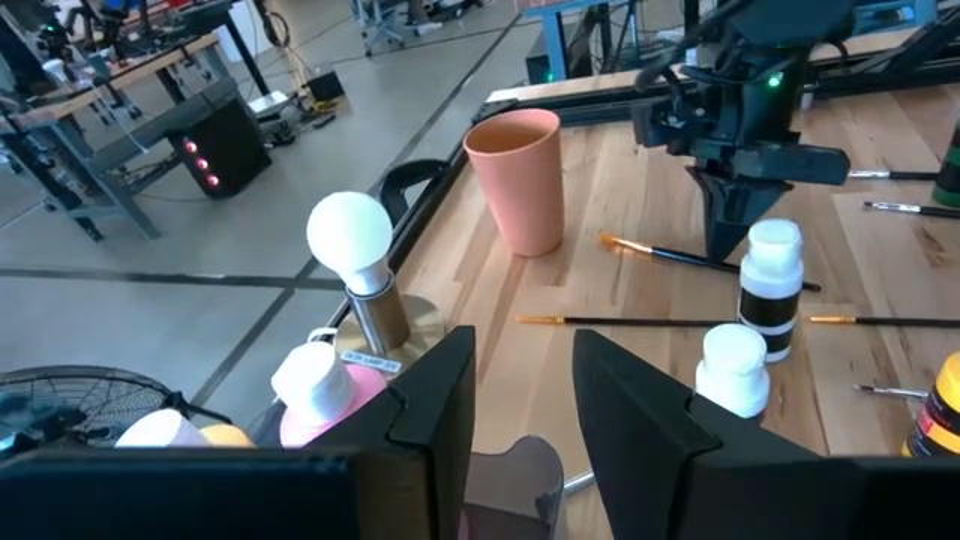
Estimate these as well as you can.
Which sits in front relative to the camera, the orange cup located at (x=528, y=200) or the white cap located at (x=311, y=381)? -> The white cap
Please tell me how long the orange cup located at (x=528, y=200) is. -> 0.136 meters
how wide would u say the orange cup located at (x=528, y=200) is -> 0.071 meters
